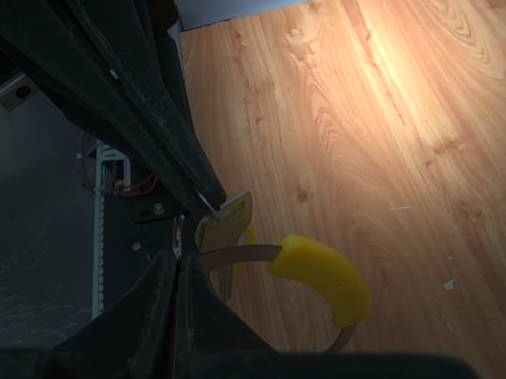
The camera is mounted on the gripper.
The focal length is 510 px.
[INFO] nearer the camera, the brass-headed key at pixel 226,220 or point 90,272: the brass-headed key at pixel 226,220
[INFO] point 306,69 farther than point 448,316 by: 21.6 centimeters
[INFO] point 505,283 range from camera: 49.1 centimeters
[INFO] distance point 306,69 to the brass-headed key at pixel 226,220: 56.6 centimeters
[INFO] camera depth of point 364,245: 53.4 centimeters
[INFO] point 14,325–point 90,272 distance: 9.9 centimeters
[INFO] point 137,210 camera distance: 59.1 centimeters
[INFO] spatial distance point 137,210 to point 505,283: 38.7 centimeters
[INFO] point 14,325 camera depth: 52.9 centimeters
